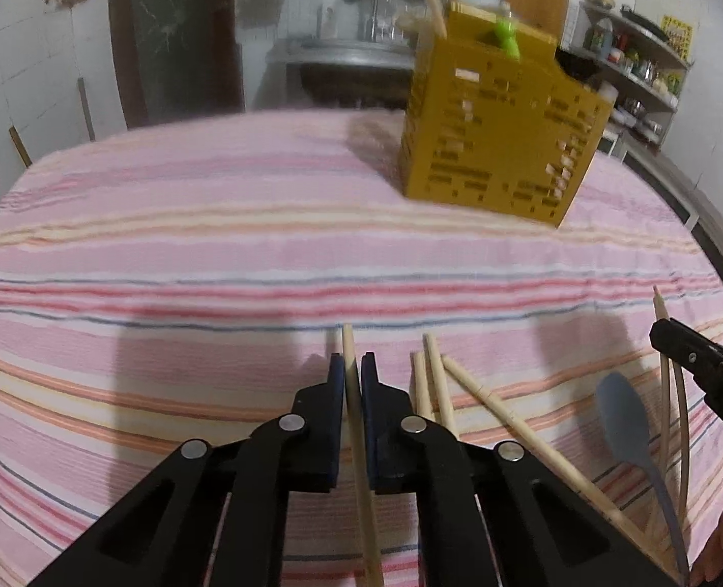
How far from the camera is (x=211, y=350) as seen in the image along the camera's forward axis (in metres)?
0.138

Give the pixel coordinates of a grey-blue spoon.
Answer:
(632,430)

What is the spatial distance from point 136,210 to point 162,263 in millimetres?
75

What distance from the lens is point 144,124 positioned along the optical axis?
115.3cm

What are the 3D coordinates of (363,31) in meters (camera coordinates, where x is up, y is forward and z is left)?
(1.116, 0.994, -0.017)

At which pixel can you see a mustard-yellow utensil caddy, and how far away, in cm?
(499, 135), 18.8 cm

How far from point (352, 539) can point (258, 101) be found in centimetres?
158.0

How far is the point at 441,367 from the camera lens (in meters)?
0.143

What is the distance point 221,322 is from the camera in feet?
0.486

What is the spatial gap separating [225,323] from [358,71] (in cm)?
94.2

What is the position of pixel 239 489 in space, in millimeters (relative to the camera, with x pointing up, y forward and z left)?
(-41, 53, 25)

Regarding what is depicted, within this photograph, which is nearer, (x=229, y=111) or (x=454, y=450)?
(x=454, y=450)

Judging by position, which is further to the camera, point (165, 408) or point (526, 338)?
point (526, 338)

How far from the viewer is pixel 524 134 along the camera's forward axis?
18.5 centimetres

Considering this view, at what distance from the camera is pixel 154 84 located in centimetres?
100.9

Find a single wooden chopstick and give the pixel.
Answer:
[359,451]

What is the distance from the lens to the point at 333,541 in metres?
0.093

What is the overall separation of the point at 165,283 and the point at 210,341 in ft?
0.172

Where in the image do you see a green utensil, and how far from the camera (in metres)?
(507,39), 0.168 metres

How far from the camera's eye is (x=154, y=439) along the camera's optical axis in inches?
4.15

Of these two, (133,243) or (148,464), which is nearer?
(148,464)
